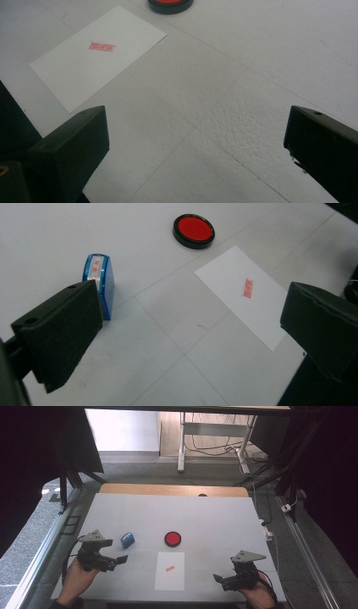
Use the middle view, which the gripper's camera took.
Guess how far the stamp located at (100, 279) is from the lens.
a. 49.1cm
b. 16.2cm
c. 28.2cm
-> b
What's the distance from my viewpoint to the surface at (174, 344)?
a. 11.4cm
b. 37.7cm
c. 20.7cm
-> c
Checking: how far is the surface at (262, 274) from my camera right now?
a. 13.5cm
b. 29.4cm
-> b
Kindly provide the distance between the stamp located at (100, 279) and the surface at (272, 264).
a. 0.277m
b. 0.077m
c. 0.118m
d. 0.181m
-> a
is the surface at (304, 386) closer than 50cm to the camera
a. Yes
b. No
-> a
